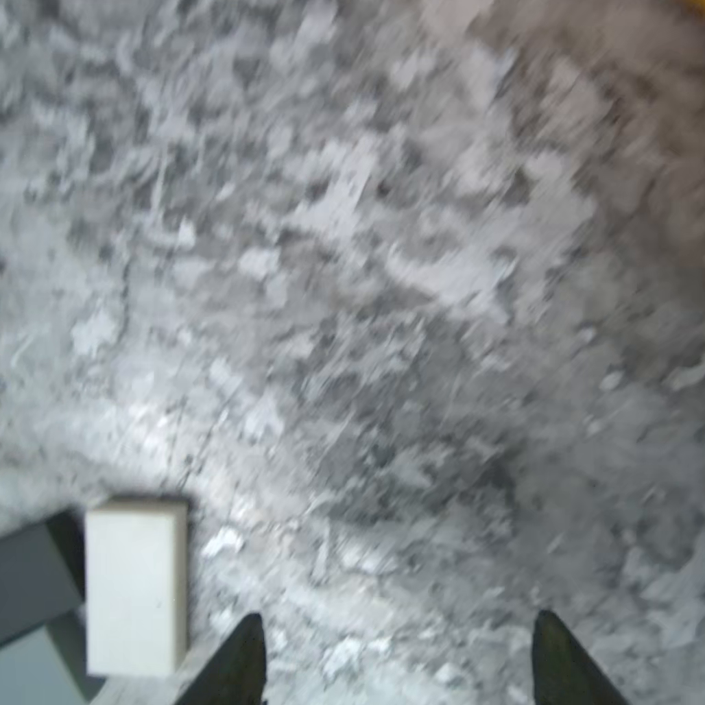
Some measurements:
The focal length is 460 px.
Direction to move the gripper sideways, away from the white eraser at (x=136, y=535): right.
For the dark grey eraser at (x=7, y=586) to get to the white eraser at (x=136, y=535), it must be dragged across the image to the right.
